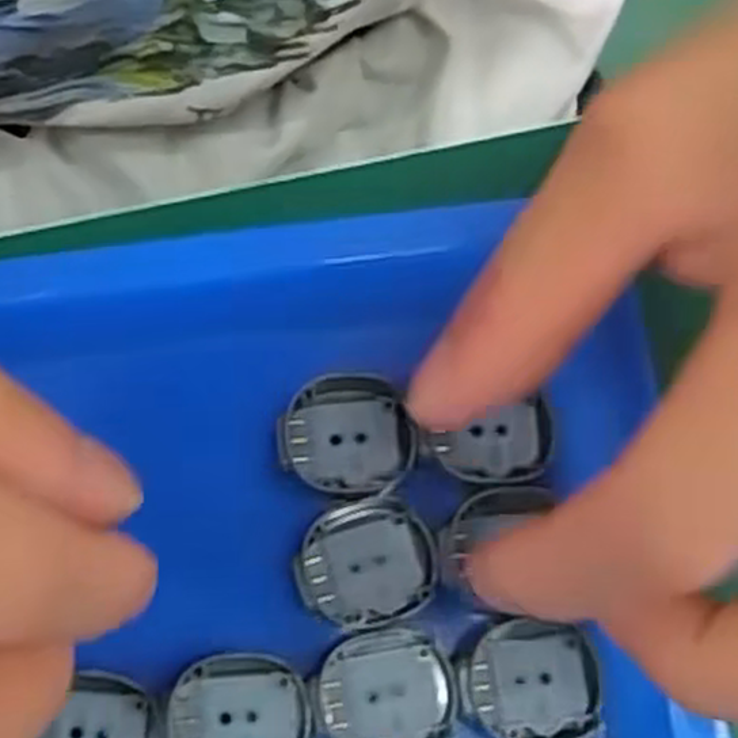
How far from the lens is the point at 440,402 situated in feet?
0.59

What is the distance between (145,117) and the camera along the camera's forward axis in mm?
312

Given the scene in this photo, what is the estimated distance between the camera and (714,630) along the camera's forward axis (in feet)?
0.51

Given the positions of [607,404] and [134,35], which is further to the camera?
[134,35]

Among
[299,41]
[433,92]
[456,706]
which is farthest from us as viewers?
[433,92]

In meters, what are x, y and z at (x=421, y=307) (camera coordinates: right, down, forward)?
(0.010, -0.012, 0.212)

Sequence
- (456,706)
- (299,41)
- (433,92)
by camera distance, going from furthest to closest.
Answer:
(433,92), (299,41), (456,706)

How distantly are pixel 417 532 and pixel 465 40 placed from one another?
0.20m

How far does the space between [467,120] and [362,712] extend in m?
0.22

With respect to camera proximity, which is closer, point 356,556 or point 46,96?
point 356,556

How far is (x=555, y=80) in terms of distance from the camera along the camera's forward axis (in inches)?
14.46

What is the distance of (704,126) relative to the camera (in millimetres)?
153

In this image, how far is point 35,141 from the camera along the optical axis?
1.133 ft

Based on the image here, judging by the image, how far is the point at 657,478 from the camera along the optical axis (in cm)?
14.1

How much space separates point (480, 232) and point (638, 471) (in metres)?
0.08

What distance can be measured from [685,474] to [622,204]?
4.4 centimetres

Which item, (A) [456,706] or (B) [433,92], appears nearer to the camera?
(A) [456,706]

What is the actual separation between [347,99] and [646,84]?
0.652 feet

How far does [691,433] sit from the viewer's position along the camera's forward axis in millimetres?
138

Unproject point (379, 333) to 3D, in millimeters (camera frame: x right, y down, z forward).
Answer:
(2, -7, 214)

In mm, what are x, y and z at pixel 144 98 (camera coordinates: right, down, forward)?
(-67, -80, 308)

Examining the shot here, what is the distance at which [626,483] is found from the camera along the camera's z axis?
0.474 ft

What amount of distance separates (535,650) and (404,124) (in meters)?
0.21
